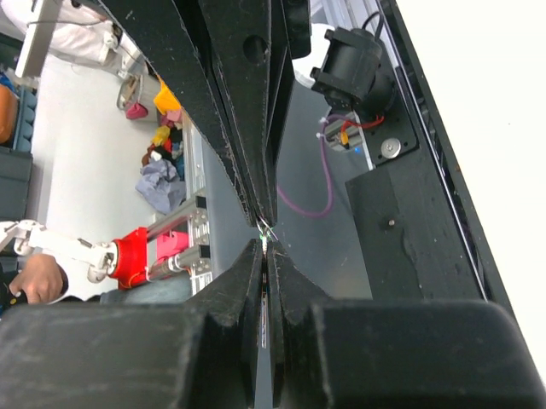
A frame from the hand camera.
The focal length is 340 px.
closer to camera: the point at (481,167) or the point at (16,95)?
The point at (481,167)

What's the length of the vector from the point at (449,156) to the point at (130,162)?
~2401 millimetres

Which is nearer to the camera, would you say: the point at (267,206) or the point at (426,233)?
The point at (267,206)

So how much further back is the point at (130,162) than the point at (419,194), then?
~2015 millimetres

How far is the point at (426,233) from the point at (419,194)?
~52 millimetres

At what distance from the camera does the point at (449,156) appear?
~432 millimetres

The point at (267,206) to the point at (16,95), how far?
~2648 millimetres

